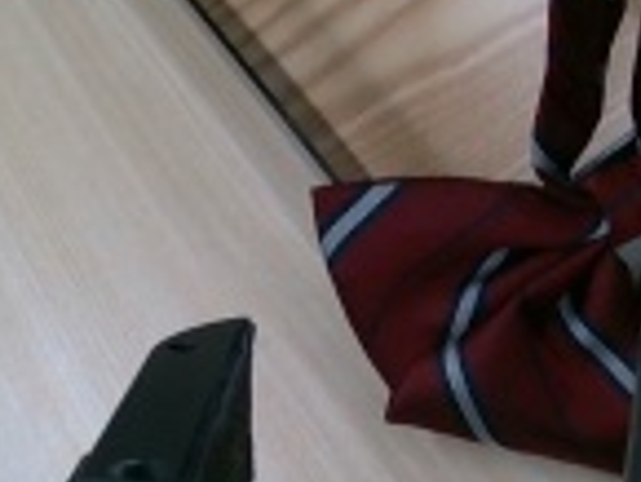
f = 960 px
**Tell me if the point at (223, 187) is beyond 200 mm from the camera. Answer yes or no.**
Yes

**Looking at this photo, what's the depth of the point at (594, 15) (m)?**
0.173

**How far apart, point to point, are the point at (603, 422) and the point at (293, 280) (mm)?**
90

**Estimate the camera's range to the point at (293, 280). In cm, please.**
25.8

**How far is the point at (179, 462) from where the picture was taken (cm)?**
7.5

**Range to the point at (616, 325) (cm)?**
21.1

